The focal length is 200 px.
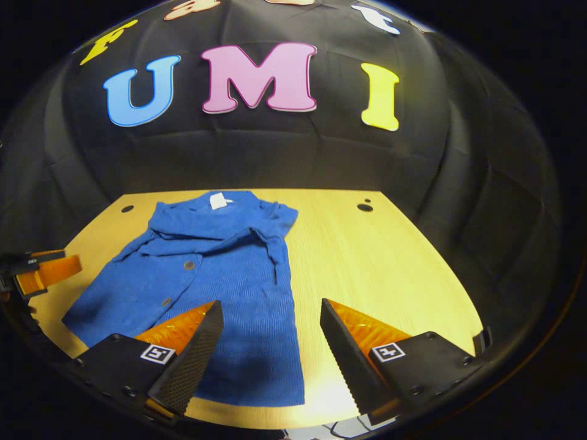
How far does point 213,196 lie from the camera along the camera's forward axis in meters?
0.609

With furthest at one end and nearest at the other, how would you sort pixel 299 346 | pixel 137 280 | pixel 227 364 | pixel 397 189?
1. pixel 397 189
2. pixel 137 280
3. pixel 299 346
4. pixel 227 364

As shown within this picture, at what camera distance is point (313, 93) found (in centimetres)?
48.2

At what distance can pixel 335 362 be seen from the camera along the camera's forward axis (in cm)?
20.3

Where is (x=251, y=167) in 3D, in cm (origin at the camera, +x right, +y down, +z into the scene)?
(-14.2, -20.8, 63.9)

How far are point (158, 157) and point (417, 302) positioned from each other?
0.892m

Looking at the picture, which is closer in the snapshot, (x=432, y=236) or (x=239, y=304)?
(x=239, y=304)

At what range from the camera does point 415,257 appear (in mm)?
407

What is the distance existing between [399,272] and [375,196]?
0.422 m

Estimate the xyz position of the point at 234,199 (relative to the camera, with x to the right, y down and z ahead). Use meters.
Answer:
(-0.188, -0.076, 0.603)

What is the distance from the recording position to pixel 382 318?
0.887 feet

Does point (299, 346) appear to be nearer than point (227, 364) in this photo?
No

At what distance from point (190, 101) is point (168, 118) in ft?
0.328

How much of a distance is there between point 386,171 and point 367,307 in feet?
1.990

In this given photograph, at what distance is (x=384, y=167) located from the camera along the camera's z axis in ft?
2.241

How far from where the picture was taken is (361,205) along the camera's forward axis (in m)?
0.631

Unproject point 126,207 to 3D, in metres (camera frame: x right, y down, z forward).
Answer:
(-0.622, -0.061, 0.535)

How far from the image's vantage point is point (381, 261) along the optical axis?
0.398m

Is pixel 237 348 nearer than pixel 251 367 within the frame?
No

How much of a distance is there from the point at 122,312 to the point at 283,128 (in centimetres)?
67.7

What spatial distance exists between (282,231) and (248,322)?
0.253 m

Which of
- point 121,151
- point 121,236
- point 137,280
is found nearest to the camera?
point 137,280

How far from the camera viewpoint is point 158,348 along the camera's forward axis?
5.6 cm
